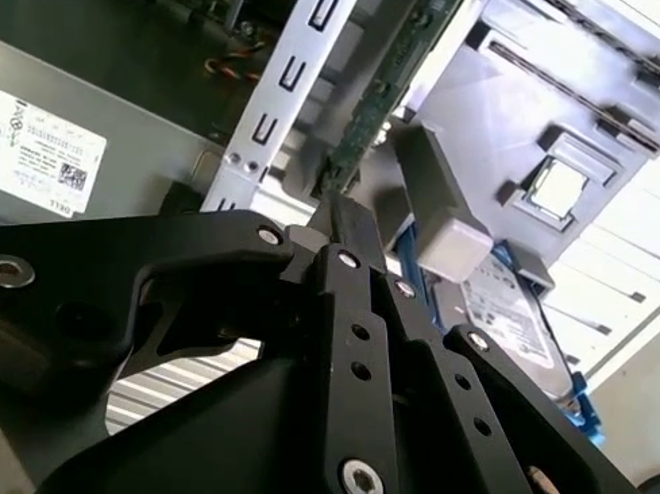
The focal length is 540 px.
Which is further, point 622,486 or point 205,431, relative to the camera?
point 622,486

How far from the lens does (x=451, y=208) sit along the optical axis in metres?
0.254

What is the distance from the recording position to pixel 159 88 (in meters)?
0.223

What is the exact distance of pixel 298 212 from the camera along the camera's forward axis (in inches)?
15.85

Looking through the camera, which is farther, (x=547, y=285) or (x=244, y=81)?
(x=547, y=285)

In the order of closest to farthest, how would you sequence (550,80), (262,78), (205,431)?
(205,431), (262,78), (550,80)

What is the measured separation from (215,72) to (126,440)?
0.785 feet

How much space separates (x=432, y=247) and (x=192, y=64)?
15.0 centimetres

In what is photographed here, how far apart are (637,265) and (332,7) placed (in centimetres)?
37.0

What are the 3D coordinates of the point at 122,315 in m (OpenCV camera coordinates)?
(-0.029, 0.009, 0.073)

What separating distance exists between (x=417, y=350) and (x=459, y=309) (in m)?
0.218

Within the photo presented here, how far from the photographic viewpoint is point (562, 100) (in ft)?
1.145

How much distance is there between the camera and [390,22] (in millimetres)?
327

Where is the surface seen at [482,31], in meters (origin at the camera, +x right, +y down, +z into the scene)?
(0.090, -0.127, 0.312)

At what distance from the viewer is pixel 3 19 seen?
20.1cm

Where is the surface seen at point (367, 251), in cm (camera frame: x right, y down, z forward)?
(0.9, 0.1, 13.2)

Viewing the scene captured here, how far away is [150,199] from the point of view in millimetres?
220

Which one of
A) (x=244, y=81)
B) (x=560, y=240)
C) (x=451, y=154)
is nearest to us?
(x=244, y=81)

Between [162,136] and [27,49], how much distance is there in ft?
0.187

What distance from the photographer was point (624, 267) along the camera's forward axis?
0.429m

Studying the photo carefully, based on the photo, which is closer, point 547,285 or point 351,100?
point 351,100

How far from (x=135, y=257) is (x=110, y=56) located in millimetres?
174

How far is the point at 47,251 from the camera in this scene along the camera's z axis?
0.077 metres
